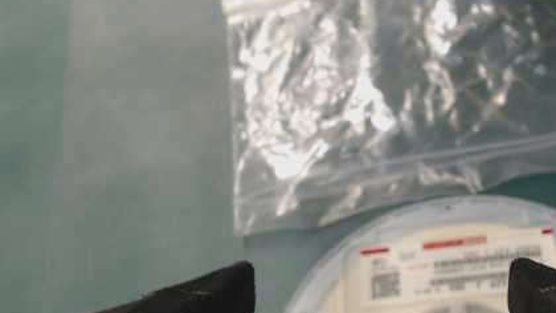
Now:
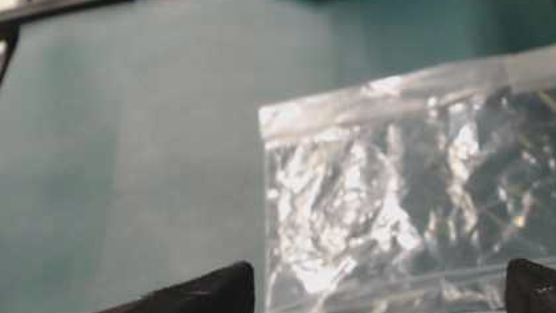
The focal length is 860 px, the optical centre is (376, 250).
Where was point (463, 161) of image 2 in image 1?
[441, 35]
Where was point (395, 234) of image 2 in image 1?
[368, 115]
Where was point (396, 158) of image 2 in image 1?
[369, 32]
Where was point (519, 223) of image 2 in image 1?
[500, 101]
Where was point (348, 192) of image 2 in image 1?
[318, 71]
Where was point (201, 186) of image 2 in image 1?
[162, 66]
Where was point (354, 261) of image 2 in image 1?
[326, 145]
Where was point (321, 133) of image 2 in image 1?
[287, 6]
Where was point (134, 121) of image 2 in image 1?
out of view
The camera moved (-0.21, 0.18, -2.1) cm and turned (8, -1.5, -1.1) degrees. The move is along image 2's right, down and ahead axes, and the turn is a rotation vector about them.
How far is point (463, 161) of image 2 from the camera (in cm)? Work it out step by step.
In image 1: (441, 35)
Lens distortion: small
With the camera's turn undone = (441, 35) rotated by (-8, 1.5, 1.1) degrees = (465, 160)
Disparity in x = 465 - 463 = 2 px, too small to triangulate
Depth ~ 51.6 cm
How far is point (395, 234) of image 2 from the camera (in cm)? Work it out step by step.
In image 1: (368, 115)
Lens distortion: small
With the camera's turn undone = (368, 115) rotated by (-8, 1.5, 1.1) degrees = (392, 236)
Disparity in x = 392 - 395 = -3 px, too small to triangulate
Depth ~ 48.8 cm
